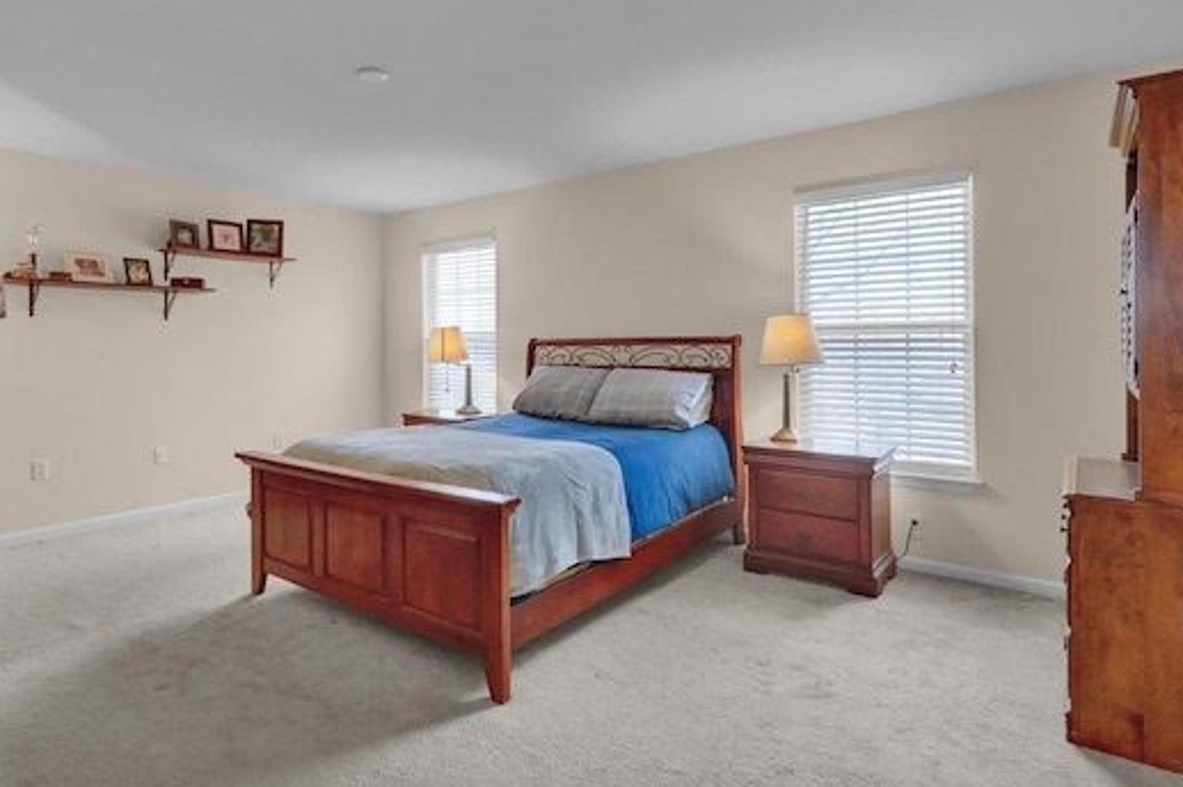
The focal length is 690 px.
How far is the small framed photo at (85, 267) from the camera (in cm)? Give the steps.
Endpoints: (63, 266), (110, 268)
True size ≈ 30.1 cm
Size in pixels = √((110 − 63)² + (268 − 266)²) = 47 px
Distance from the camera = focal length × true size ÷ size in pixels = 690 × 30.1 ÷ 47 = 441.9 cm
